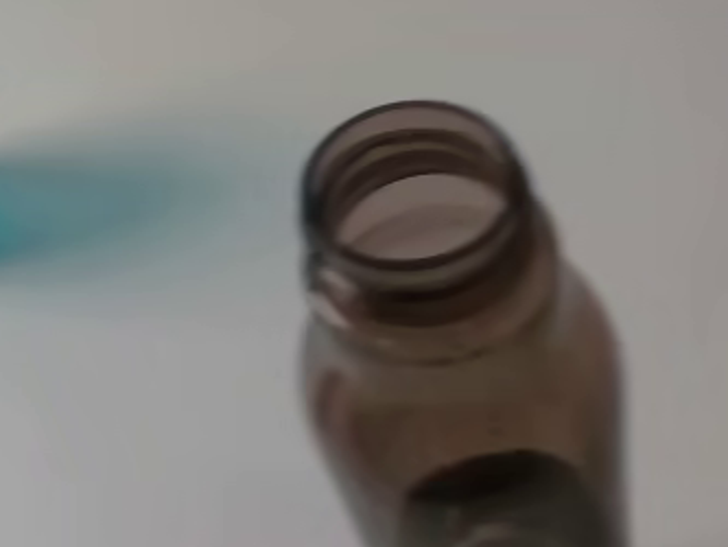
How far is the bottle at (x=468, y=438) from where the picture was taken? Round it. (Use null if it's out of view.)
25 centimeters
